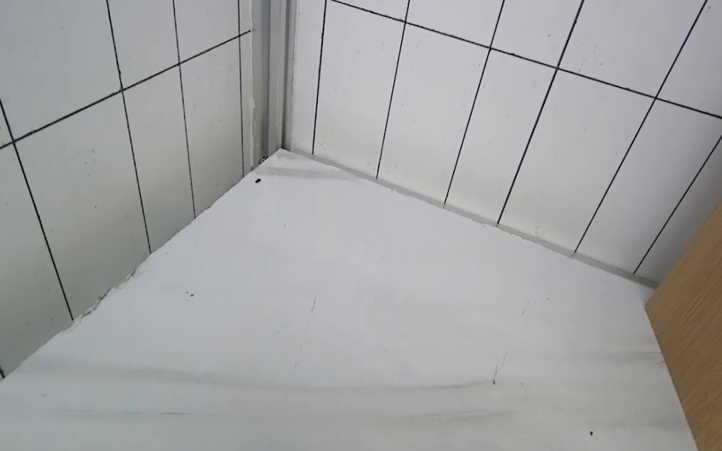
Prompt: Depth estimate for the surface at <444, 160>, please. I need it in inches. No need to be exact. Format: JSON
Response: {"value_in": 18}

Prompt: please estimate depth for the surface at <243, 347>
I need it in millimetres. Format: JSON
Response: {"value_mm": 301}

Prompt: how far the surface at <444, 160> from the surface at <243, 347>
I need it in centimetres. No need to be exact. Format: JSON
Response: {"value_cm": 26}

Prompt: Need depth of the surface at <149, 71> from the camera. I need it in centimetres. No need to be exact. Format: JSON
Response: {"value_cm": 36}

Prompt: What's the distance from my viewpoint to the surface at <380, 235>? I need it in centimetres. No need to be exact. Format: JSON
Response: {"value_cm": 41}

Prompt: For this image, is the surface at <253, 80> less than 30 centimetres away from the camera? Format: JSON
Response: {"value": false}

